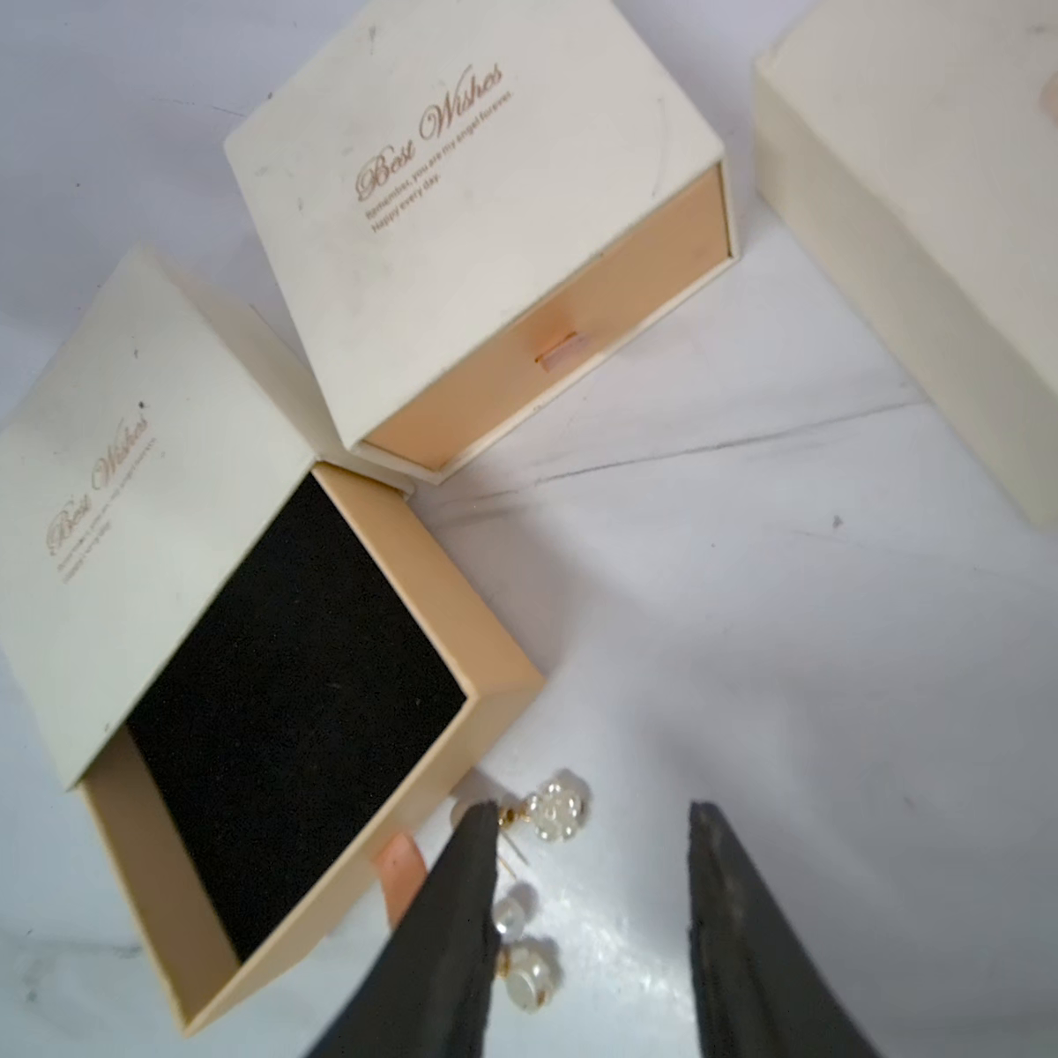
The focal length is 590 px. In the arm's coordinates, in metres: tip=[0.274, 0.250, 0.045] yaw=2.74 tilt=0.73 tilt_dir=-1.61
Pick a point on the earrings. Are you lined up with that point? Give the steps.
Earrings: at (555, 810)
Spot straight below the gripper: (642, 798)
Error right in the image ≈ -0.020 m
Error up in the image ≈ -0.004 m
Image right, in the arm's axes = (cos(yaw), sin(yaw)) = (cos(2.74), sin(2.74)) = (-0.920, 0.391)
Image up, in the arm's axes = (-sin(yaw), cos(yaw)) = (-0.391, -0.920)
Move = error right · image right + error up · image up = -0.020 · (-0.920, 0.391) + (-0.004) · (-0.391, -0.920) = (0.020, -0.004) m
Goal = tip + move = (0.274, 0.250) + (0.020, -0.004) = (0.294, 0.246) m
Distance to move = √(0.020² + (-0.004)²) = 0.02040 m
Lined up (within 0.02 m)? 0.02040 ≥ 0.02, so no
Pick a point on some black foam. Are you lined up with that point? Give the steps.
Black foam: at (292, 686)
Spot straight below the gripper: (642, 798)
Error right in the image ≈ -0.079 m
Error up in the image ≈ 0.021 m
Image right, in the arm's axes = (cos(yaw), sin(yaw)) = (cos(2.74), sin(2.74)) = (-0.920, 0.391)
Image up, in the arm's axes = (-sin(yaw), cos(yaw)) = (-0.391, -0.920)
Move = error right · image right + error up · image up = -0.079 · (-0.920, 0.391) + 0.021 · (-0.391, -0.920) = (0.064, -0.050) m
Goal = tip + move = (0.274, 0.250) + (0.064, -0.050) = (0.338, 0.200) m
Distance to move = √(0.064² + (-0.050)²) = 0.081 m
Lined up (within 0.02 m)? 0.081 ≥ 0.02, so no
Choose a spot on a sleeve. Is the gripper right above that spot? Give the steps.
Sleeve: at (126, 514)
Spot straight below the gripper: (642, 798)
Error right in the image ≈ -0.114 m
Error up in the image ≈ 0.057 m
Image right, in the arm's axes = (cos(yaw), sin(yaw)) = (cos(2.74), sin(2.74)) = (-0.920, 0.391)
Image up, in the arm's axes = (-sin(yaw), cos(yaw)) = (-0.391, -0.920)
Move = error right · image right + error up · image up = -0.114 · (-0.920, 0.391) + 0.057 · (-0.391, -0.920) = (0.083, -0.097) m
Goal = tip + move = (0.274, 0.250) + (0.083, -0.097) = (0.357, 0.153) m
Distance to move = √(0.083² + (-0.097)²) = 0.128 m
Lined up (within 0.02 m)? 0.128 ≥ 0.02, so no
